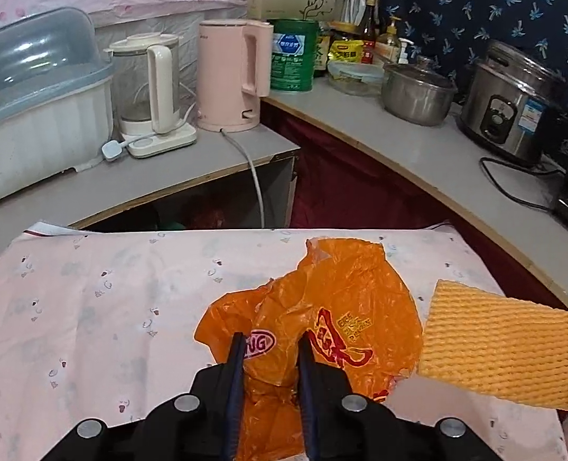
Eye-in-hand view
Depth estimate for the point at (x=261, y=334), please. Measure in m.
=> 0.112 m.
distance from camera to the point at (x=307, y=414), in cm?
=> 7.8 cm.
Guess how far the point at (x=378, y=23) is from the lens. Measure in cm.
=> 87.4 cm.
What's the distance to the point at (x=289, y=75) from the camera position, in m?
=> 0.721 m.
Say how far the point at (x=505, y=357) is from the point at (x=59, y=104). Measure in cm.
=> 61.4 cm.
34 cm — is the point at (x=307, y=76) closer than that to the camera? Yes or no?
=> No.
